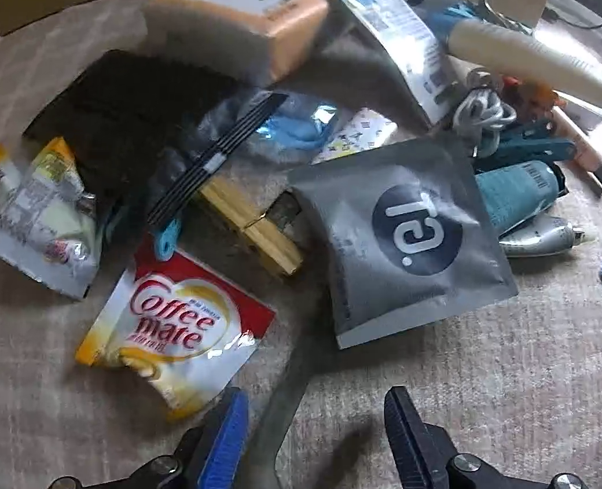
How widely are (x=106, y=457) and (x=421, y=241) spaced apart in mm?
158

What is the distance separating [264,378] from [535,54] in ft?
0.72

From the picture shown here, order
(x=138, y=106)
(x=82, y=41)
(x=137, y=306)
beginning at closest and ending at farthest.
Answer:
(x=137, y=306) < (x=138, y=106) < (x=82, y=41)

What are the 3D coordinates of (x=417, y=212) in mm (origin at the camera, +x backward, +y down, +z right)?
(-133, -13, 45)

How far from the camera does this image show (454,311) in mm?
121

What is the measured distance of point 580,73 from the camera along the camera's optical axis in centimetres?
13.4

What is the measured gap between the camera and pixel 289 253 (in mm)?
138

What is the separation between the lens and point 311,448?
0.12m

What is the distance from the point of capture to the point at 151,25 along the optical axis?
162 mm

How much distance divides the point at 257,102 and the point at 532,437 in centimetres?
20.8

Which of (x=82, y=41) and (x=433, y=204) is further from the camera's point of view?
(x=82, y=41)

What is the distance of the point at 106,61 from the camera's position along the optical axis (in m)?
0.19

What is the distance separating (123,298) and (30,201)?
6.5 cm

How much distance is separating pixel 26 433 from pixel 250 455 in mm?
115

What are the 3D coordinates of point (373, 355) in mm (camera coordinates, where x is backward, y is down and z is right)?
(-137, 44, 29)

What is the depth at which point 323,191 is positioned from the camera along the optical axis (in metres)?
0.14

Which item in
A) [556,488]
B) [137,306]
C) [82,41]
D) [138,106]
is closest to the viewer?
[556,488]

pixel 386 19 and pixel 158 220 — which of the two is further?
pixel 386 19

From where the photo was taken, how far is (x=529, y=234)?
0.15 meters

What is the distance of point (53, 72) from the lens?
0.650ft

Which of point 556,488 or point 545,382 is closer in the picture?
point 556,488

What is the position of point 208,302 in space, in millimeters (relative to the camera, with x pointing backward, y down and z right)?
(-132, 21, -35)

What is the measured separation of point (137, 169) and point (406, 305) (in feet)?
0.41
